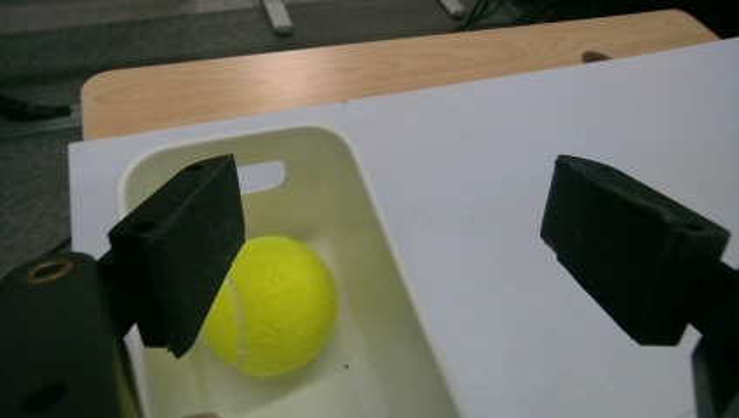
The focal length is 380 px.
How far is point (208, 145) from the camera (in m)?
0.171
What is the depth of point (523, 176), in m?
0.314
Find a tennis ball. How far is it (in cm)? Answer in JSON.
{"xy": [267, 326], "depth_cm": 16.2}
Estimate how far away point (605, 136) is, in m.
0.358
